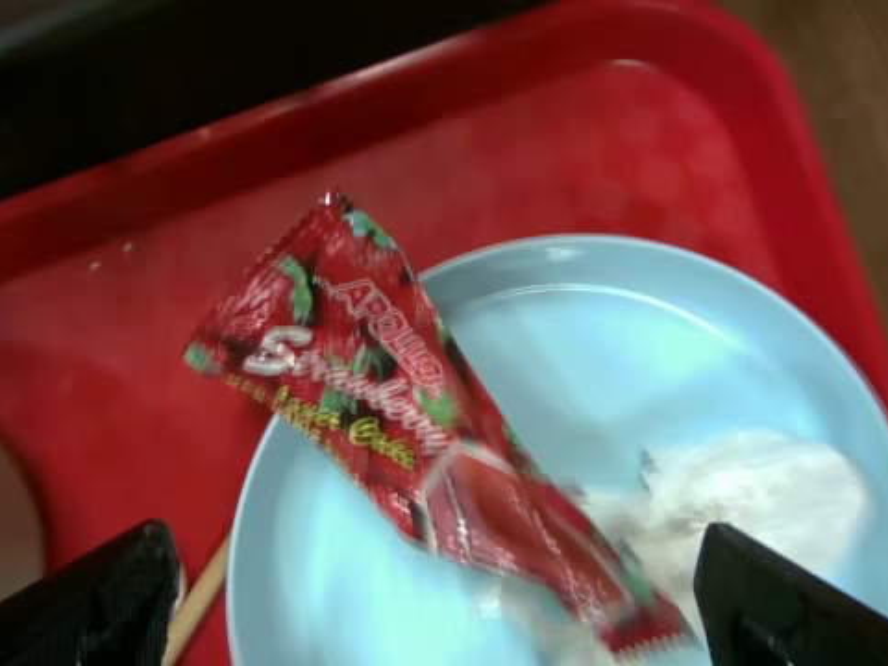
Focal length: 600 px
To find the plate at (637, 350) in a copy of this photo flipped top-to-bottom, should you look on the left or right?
Right

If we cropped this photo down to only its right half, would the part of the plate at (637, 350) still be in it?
Yes

